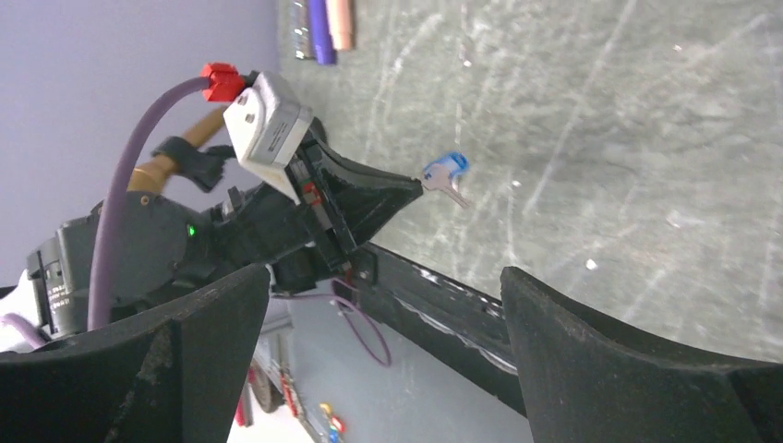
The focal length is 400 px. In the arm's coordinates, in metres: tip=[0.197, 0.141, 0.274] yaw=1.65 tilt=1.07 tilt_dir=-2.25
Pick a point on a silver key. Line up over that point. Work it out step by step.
Silver key: at (436, 180)
Going straight down, the gripper lands at: (670, 198)
Offset right in the image ~ -0.146 m
Offset up in the image ~ 0.007 m
Image right, in the arm's axes = (cos(yaw), sin(yaw)) = (cos(1.65), sin(1.65)) = (-0.079, 0.997)
Image up, in the arm's axes = (-sin(yaw), cos(yaw)) = (-0.997, -0.079)
Move = offset right * image right + offset up * image up = -0.146 * (-0.079, 0.997) + 0.007 * (-0.997, -0.079) = (0.005, -0.146) m
Target = tip + move = (0.197, 0.141) + (0.005, -0.146) = (0.202, -0.005) m
Distance to move = sqrt(0.005**2 + (-0.146)**2) = 0.146 m
Lined up before the move (within 0.02 m)? 0.146 >= 0.02, so no
